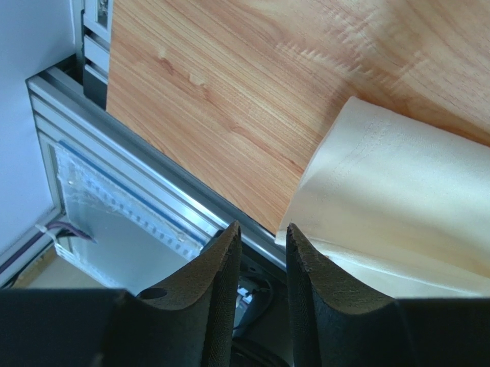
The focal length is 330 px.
1. How far is it from the fingertips to the cream cloth at pixel <442, 218>? In m, please.
0.105
